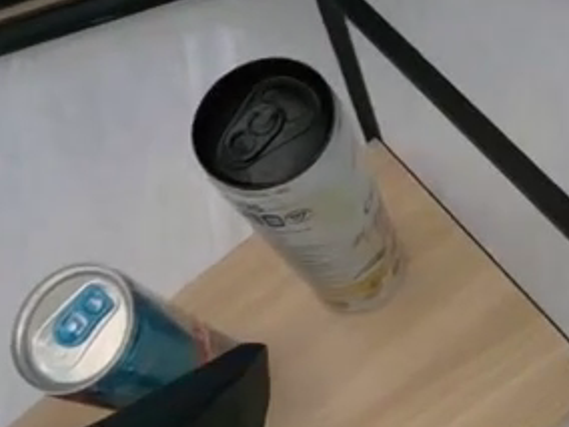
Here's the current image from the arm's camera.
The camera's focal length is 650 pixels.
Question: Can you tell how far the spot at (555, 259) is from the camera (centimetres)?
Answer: About 38.4 cm.

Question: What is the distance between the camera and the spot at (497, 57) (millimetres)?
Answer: About 455 mm.

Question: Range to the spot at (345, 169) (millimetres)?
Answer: About 243 mm.

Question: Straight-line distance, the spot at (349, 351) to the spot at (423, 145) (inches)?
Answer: About 6.5 in.

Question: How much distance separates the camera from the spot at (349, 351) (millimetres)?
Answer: About 352 mm.

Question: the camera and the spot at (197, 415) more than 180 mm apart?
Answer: No.

